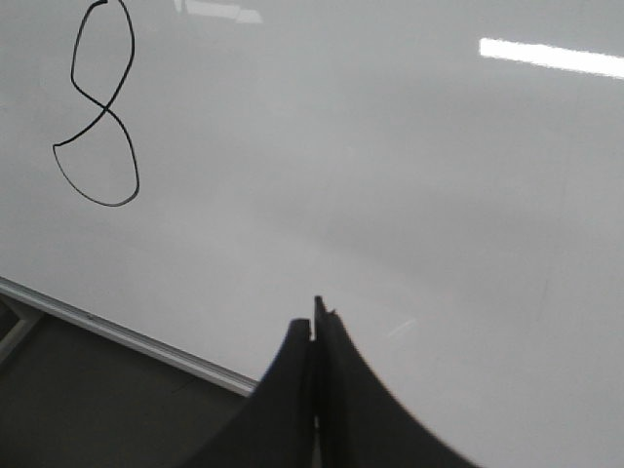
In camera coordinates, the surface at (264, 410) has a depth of 7.5 cm.
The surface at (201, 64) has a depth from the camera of 34.9 cm.
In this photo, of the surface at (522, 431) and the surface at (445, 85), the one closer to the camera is the surface at (445, 85).
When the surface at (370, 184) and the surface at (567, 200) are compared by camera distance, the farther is the surface at (370, 184).
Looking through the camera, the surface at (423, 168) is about 30.5 cm away.
